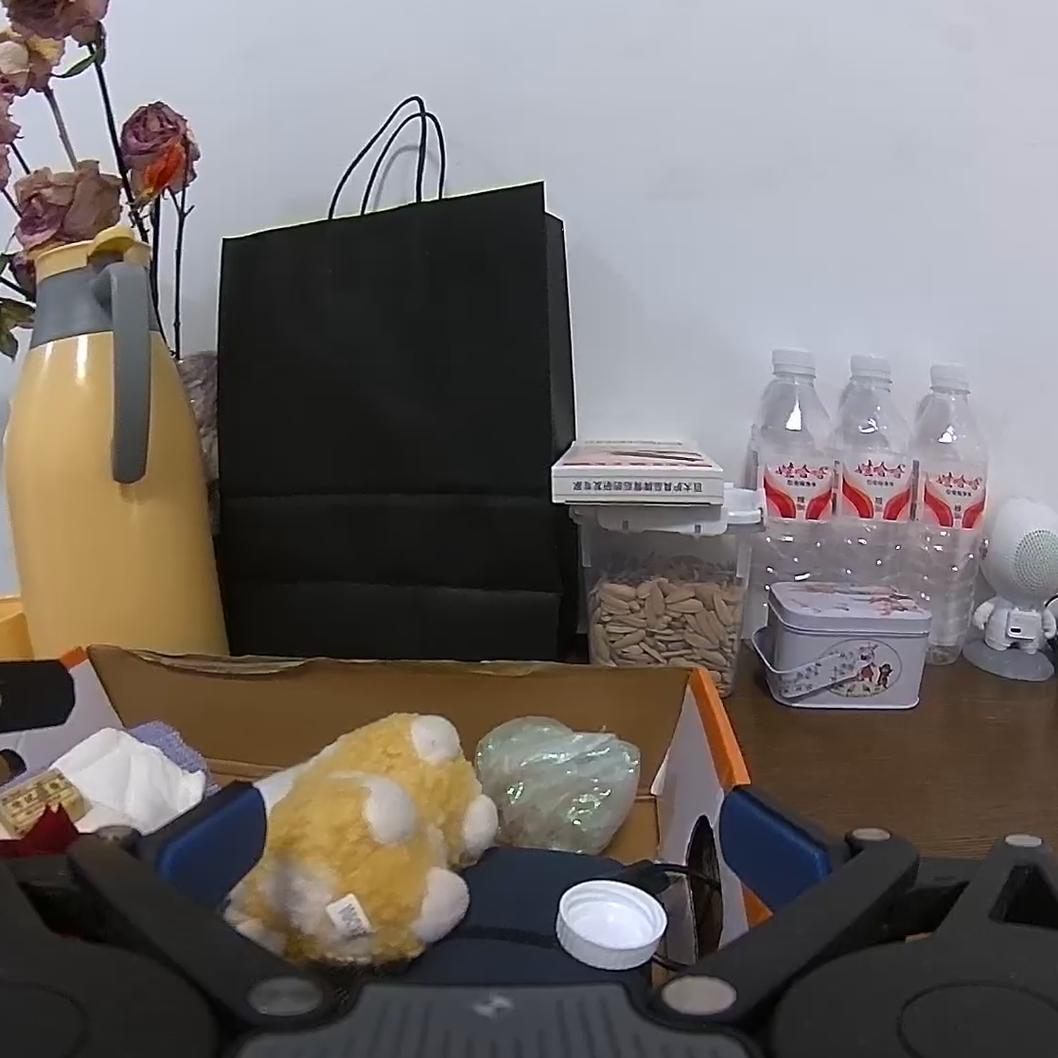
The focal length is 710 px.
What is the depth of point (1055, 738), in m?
0.347
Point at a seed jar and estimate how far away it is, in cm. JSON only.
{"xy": [665, 613], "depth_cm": 42.9}
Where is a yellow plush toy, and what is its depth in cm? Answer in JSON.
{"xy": [362, 831], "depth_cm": 17.3}
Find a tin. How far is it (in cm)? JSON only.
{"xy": [845, 646], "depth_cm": 40.3}
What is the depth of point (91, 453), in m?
0.351
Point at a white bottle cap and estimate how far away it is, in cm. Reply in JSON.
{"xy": [610, 925], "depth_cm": 17.8}
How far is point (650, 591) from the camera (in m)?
0.427
